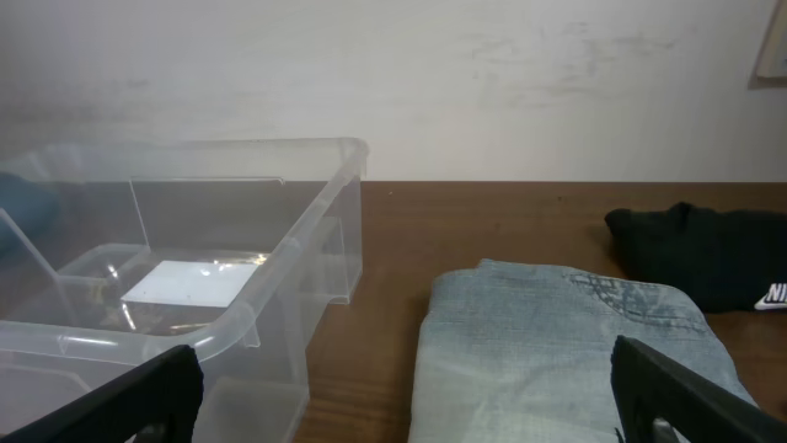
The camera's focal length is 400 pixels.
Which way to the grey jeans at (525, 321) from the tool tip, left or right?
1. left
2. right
2. right
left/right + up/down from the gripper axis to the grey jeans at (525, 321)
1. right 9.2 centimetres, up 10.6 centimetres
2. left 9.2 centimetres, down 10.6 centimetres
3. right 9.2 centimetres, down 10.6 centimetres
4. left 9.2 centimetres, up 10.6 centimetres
3. right 9.2 centimetres, down 10.6 centimetres
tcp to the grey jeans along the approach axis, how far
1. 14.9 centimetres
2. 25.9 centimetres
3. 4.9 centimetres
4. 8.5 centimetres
1. 14.9 centimetres
